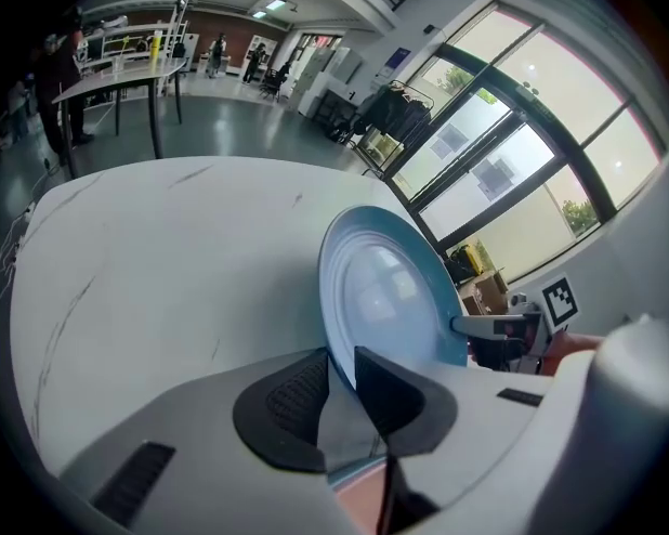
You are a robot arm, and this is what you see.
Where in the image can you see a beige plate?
not in view
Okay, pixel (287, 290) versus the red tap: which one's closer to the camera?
not found
